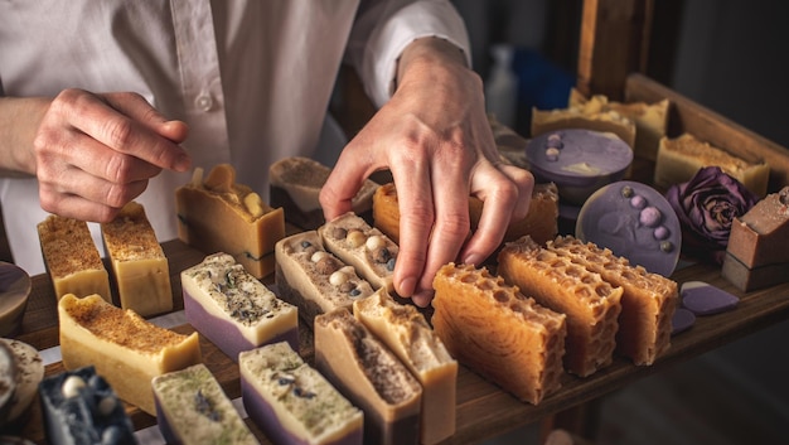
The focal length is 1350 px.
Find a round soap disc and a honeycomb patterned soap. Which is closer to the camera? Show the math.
Round soap disc: pixel (577, 160), depth ≈ 87.5 cm
Honeycomb patterned soap: pixel (499, 332), depth ≈ 70.0 cm
Comparison: 70.0 < 87.5
Closer to the camera: honeycomb patterned soap
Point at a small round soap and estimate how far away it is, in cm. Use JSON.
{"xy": [633, 226], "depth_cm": 80.1}
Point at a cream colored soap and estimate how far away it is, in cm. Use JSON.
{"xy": [121, 347], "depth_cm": 69.2}
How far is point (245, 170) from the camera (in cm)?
97.1
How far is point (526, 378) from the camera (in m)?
0.697
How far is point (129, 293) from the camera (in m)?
0.759
